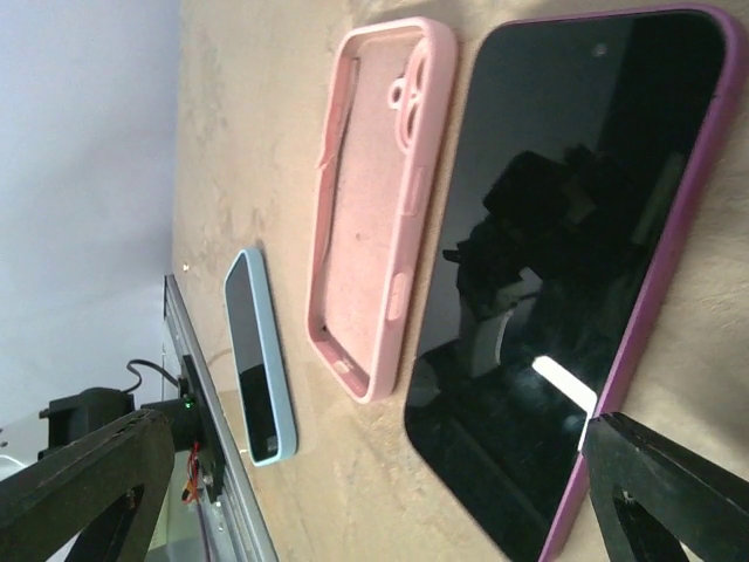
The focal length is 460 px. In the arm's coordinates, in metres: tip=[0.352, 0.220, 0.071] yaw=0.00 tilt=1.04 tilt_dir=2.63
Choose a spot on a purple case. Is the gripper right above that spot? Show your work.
Purple case: pixel (710, 137)
Where the gripper would land: (536, 399)
Gap right in the picture ≈ 0.042 m
Gap up in the picture ≈ 0.060 m
Picture right, in the arm's axes = (cos(yaw), sin(yaw)) = (cos(0.00), sin(0.00)) = (1.000, 0.000)
Picture up, in the arm's axes = (-sin(yaw), cos(yaw)) = (0.000, 1.000)
Move = gap right × picture right + gap up × picture up = 0.042 × (1.000, 0.000) + 0.060 × (0.000, 1.000) = (0.042, 0.060) m
Goal = tip + move = (0.352, 0.220) + (0.042, 0.060) = (0.394, 0.280) m
Distance to move = √(0.042² + 0.060²) = 0.073 m
Lined up (within 0.02 m)? 0.073 ≥ 0.02, so no
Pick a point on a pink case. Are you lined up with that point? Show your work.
Pink case: pixel (391, 87)
Where the gripper would land: (536, 399)
Gap right in the picture ≈ -0.072 m
Gap up in the picture ≈ 0.108 m
Picture right, in the arm's axes = (cos(yaw), sin(yaw)) = (cos(0.00), sin(0.00)) = (1.000, 0.000)
Picture up, in the arm's axes = (-sin(yaw), cos(yaw)) = (0.000, 1.000)
Move = gap right × picture right + gap up × picture up = -0.072 × (1.000, 0.000) + 0.108 × (0.000, 1.000) = (-0.072, 0.108) m
Goal = tip + move = (0.352, 0.220) + (-0.072, 0.108) = (0.280, 0.328) m
Distance to move = √((-0.072)² + 0.108²) = 0.130 m
Lined up (within 0.02 m)? 0.130 ≥ 0.02, so no
